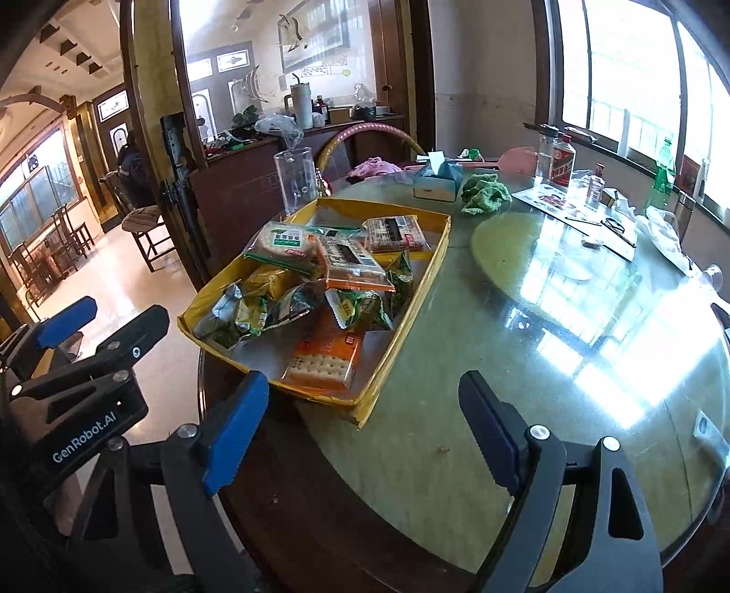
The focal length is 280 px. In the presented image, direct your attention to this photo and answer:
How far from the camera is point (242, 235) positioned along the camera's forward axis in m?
1.243

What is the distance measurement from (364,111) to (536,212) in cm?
124.6

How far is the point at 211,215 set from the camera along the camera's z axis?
3.660 feet

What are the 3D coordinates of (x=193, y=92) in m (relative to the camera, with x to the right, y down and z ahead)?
(-0.783, -0.963, 0.843)

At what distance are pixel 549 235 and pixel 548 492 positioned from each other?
0.498 meters

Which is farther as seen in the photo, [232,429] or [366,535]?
[366,535]

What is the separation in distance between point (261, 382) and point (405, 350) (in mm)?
211

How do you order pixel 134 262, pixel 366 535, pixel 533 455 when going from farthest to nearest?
pixel 134 262
pixel 366 535
pixel 533 455

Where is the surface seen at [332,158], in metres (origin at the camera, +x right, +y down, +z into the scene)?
(-0.154, -0.723, 1.292)

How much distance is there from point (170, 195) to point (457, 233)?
3.905 ft

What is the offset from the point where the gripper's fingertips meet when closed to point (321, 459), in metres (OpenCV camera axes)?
(-0.037, 0.102, 0.087)

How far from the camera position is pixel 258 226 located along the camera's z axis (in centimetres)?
126.9

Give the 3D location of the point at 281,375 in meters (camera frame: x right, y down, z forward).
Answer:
(-0.073, 0.067, 0.238)

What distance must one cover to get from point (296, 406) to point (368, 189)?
48.0cm

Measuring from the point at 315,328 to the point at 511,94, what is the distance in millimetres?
1849

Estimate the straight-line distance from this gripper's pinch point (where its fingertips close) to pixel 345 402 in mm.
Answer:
60

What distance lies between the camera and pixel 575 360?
25.5 centimetres

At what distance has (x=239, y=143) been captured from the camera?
1072mm

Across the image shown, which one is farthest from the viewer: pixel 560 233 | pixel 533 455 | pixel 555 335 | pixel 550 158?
pixel 550 158

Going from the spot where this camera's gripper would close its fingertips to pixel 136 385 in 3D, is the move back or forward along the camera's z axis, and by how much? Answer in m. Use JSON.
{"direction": "back", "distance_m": 0.056}

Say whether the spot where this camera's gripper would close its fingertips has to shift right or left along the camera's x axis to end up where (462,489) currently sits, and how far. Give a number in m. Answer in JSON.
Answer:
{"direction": "right", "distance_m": 0.081}

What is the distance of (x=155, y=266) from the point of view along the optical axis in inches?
77.24

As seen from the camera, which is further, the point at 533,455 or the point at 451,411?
the point at 451,411

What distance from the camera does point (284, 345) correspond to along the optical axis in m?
0.263

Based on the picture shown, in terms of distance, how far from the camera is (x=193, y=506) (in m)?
0.046

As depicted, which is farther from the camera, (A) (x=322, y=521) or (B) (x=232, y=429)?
(A) (x=322, y=521)

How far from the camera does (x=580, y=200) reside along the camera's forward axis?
21.48 inches
